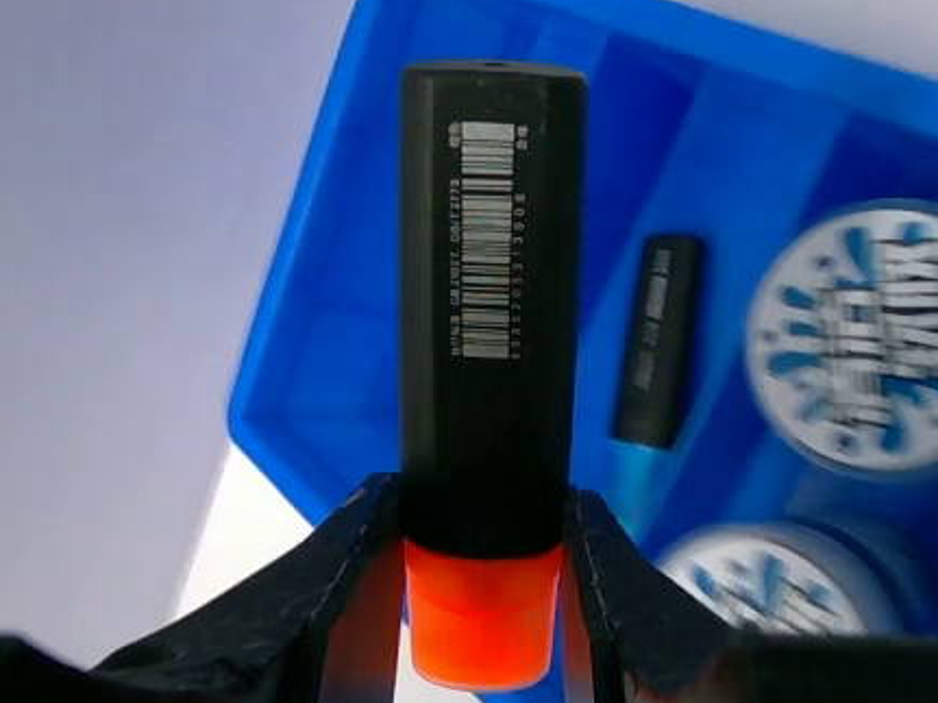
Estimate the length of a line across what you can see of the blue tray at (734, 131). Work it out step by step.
True size ≈ 14.3 cm
Opposite edges: (666, 544), (813, 48)
Apparent size = √((813 - 666)² + (544 - 48)²) = 517 px
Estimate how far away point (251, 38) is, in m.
0.380
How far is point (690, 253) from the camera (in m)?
0.289
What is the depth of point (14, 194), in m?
0.346
